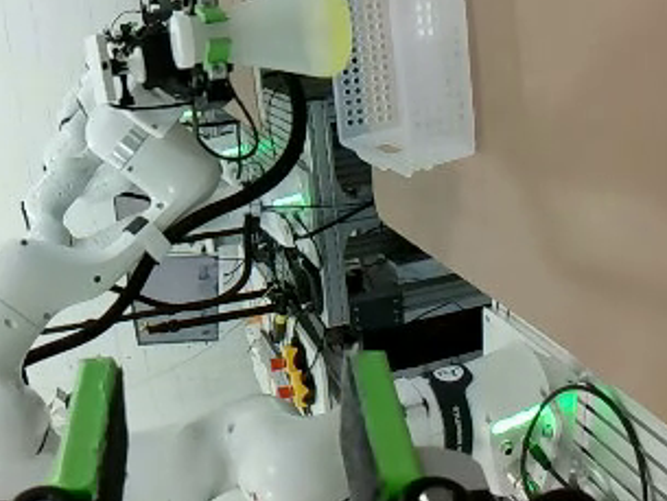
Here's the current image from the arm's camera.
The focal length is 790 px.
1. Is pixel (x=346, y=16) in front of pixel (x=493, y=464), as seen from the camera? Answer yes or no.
yes
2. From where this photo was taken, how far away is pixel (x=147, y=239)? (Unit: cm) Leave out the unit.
89.0
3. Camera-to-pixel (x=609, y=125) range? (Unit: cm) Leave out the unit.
54.3
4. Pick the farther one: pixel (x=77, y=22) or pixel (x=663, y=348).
pixel (x=77, y=22)
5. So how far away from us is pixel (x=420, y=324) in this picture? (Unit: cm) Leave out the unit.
233.8
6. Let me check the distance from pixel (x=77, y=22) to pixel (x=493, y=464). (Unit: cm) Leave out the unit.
422.2
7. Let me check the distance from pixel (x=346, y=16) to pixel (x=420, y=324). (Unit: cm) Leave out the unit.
164.8
